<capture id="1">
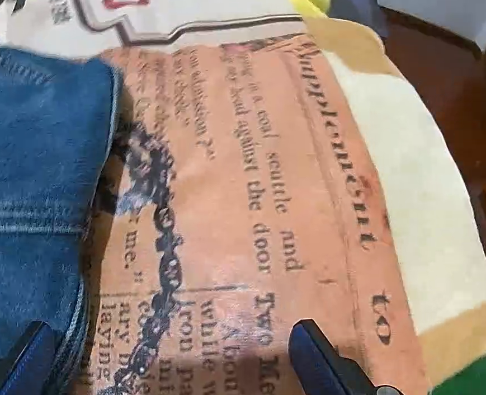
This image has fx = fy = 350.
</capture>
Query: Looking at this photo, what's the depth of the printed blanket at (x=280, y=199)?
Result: That's 15.7 centimetres.
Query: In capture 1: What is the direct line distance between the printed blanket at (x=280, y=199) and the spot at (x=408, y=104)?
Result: roughly 14.5 centimetres
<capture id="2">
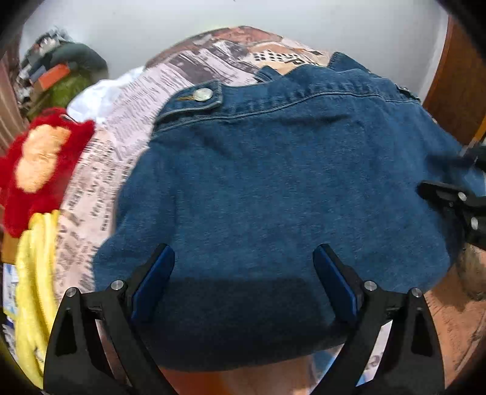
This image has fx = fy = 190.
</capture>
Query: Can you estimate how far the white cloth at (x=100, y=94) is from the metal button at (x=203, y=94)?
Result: Around 52.0 centimetres, point to point.
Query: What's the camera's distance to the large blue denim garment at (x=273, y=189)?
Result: Approximately 13.4 centimetres.
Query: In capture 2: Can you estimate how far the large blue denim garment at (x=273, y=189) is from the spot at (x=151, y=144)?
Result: I get 11.1 centimetres.
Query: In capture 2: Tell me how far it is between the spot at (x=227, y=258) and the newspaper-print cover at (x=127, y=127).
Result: My estimate is 24.1 centimetres.
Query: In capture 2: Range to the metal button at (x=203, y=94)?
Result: I'd say 15.1 centimetres.
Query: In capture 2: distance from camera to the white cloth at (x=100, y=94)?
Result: It's about 38.7 centimetres away.
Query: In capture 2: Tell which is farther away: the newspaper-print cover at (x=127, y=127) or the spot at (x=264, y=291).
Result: The newspaper-print cover at (x=127, y=127).
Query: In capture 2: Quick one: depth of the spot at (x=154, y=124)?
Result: Around 15.2 centimetres.
